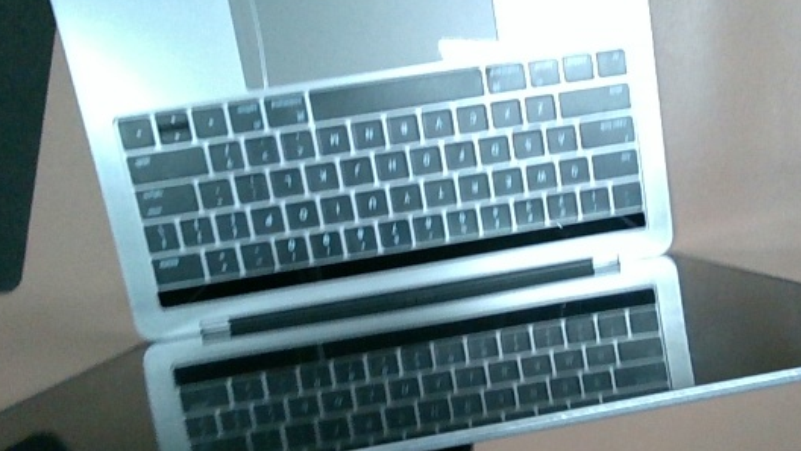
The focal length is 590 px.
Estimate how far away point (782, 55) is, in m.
0.337
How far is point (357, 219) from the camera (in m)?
0.320
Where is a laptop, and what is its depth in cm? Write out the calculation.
Pixel: (372, 116)
Edge pixels: (107, 207), (662, 140)
Span in the image = √((662 − 107)² + (207 − 140)²) = 559 px
Physical span ≈ 30.3 cm
Depth = focal length × physical span ÷ span in the image = 590 × 30.3 ÷ 559 = 32.0 cm
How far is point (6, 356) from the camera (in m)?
0.317
